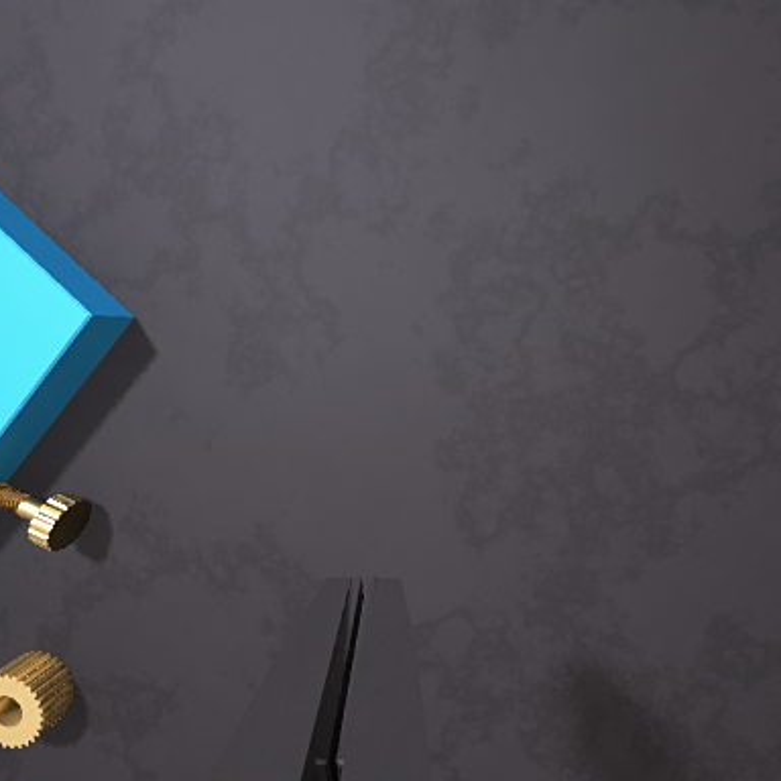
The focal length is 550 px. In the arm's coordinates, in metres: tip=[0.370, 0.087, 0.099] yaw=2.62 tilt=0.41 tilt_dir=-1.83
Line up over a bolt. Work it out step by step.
Bolt: pixel (45, 517)
Spot straight below the gripper: (437, 469)
Offset right in the image ~ -0.130 m
Offset up in the image ~ -0.018 m
Image right, in the arm's axes = (cos(yaw), sin(yaw)) = (cos(2.62), sin(2.62)) = (-0.867, 0.498)
Image up, in the arm's axes = (-sin(yaw), cos(yaw)) = (-0.498, -0.867)
Move = offset right * image right + offset up * image up = -0.130 * (-0.867, 0.498) + (-0.018) * (-0.498, -0.867) = (0.122, -0.049) m
Target = tip + move = (0.370, 0.087) + (0.122, -0.049) = (0.492, 0.038) m
Distance to move = sqrt(0.122**2 + (-0.049)**2) = 0.131 m
Lined up before the move (within 0.02 m)? 0.131 >= 0.02, so no
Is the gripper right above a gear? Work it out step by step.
Gear: pixel (35, 692)
Spot straight below the gripper: (437, 469)
Offset right in the image ~ -0.142 m
Offset up in the image ~ -0.085 m
Image right, in the arm's axes = (cos(yaw), sin(yaw)) = (cos(2.62), sin(2.62)) = (-0.867, 0.498)
Image up, in the arm's axes = (-sin(yaw), cos(yaw)) = (-0.498, -0.867)
Move = offset right * image right + offset up * image up = -0.142 * (-0.867, 0.498) + (-0.085) * (-0.498, -0.867) = (0.165, 0.003) m
Target = tip + move = (0.370, 0.087) + (0.165, 0.003) = (0.535, 0.090) m
Distance to move = sqrt(0.165**2 + 0.003**2) = 0.165 m
Lined up (within 0.02 m)? 0.165 >= 0.02, so no
